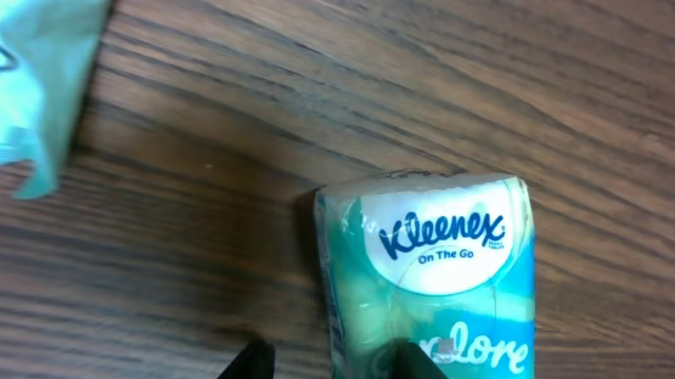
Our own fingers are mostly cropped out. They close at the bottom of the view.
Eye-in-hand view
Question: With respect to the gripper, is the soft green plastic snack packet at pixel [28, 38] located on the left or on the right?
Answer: Left

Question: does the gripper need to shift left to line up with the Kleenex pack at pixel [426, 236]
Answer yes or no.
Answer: No

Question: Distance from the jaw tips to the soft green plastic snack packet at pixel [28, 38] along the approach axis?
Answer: About 0.5 centimetres

